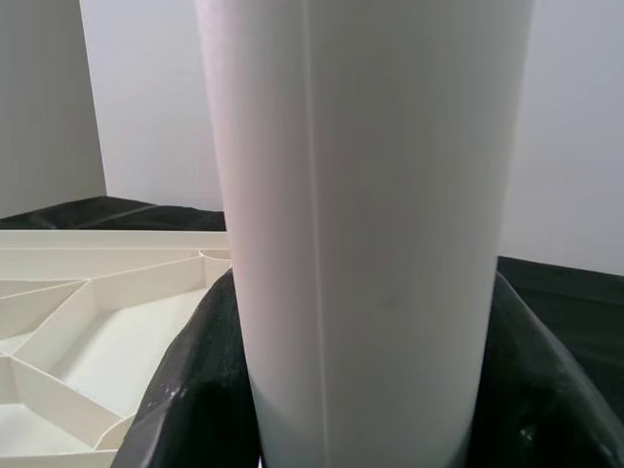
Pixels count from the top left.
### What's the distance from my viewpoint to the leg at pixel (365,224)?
It's 5.2 centimeters away.

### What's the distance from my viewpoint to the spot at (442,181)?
It's 5.1 centimeters away.

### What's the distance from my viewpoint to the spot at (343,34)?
It's 4.4 centimeters away.

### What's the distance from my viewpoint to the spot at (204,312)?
It's 6.7 centimeters away.

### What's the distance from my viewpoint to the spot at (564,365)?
It's 5.7 centimeters away.

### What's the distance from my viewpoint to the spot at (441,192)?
It's 5.2 centimeters away.

